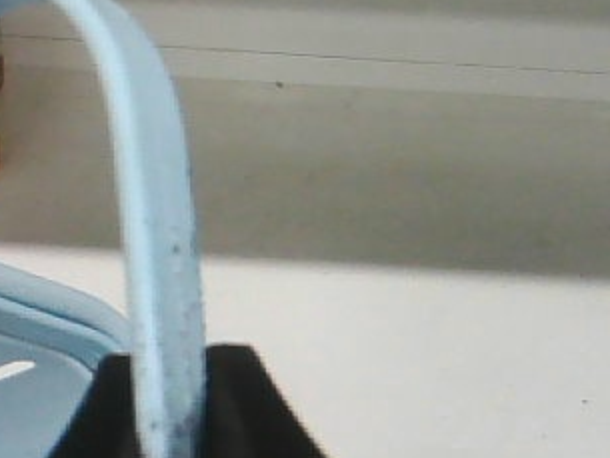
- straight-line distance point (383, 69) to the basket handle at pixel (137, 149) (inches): 21.7
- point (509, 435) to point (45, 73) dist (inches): 14.9
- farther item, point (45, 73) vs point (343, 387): point (45, 73)
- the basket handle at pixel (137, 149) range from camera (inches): 4.1
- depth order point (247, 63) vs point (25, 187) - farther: point (247, 63)
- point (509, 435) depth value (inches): 16.0
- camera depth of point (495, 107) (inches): 25.7
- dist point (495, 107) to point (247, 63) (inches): 6.3
